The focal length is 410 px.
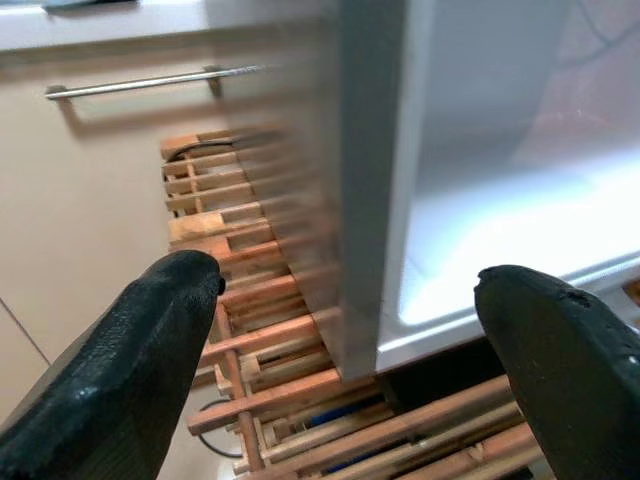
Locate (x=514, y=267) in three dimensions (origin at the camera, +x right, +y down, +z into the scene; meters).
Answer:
(0.045, 0.007, 0.094)

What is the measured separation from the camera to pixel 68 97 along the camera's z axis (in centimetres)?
46.7

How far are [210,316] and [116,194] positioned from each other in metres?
0.54

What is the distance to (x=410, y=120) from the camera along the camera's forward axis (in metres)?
0.14

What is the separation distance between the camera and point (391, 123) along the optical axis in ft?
0.46

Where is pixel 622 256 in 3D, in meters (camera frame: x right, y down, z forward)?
(0.213, 0.014, 0.285)

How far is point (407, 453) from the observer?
25.1cm

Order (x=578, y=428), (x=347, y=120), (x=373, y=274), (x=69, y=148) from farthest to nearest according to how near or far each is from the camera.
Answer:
(x=69, y=148) > (x=373, y=274) > (x=347, y=120) > (x=578, y=428)

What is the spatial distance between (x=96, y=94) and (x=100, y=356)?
527 millimetres

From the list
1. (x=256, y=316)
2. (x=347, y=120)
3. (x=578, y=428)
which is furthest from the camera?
(x=256, y=316)

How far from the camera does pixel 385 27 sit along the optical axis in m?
0.12

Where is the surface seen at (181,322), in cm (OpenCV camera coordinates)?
(-2.6, 1.6, 7.6)

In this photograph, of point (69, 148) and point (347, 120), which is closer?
point (347, 120)

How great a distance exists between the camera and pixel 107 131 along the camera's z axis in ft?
1.70

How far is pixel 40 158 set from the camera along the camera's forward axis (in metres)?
0.51

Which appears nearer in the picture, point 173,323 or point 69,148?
point 173,323

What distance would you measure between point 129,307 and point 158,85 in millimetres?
505

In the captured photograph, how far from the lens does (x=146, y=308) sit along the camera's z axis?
0.07 metres

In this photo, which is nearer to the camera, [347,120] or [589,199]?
[347,120]

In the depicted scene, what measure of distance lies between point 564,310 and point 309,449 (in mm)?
221

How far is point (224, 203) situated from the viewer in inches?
17.27

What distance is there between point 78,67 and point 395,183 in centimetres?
47.3

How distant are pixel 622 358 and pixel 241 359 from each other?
0.805ft
